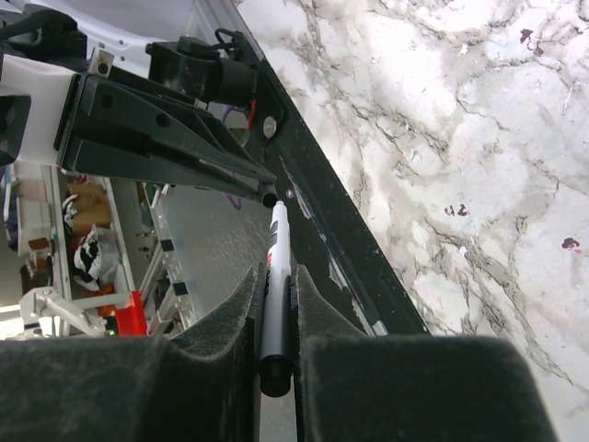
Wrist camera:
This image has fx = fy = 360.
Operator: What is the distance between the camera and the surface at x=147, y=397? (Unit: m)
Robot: 0.036 meters.
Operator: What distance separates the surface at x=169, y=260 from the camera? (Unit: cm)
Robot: 85.0 centimeters.
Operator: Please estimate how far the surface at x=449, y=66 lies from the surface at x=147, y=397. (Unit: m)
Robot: 0.339 meters.
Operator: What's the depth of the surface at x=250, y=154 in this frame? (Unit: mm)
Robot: 556 millimeters.
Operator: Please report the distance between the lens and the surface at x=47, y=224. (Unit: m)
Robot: 1.967 meters.
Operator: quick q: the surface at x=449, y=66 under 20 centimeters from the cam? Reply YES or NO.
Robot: NO.
